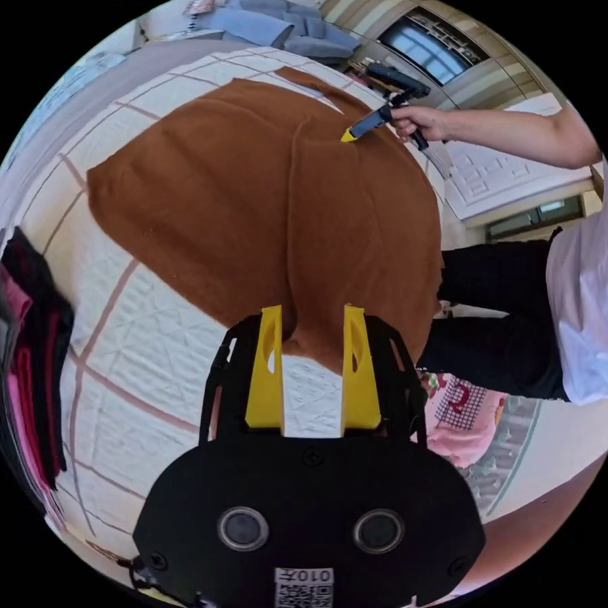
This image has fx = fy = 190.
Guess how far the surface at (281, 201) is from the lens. about 24.3 cm
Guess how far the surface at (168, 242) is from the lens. about 18.5 cm
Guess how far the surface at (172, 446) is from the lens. about 16.6 cm
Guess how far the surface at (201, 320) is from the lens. about 20.1 cm
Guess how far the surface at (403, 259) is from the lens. about 32.5 cm
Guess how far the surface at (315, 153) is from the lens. about 26.7 cm
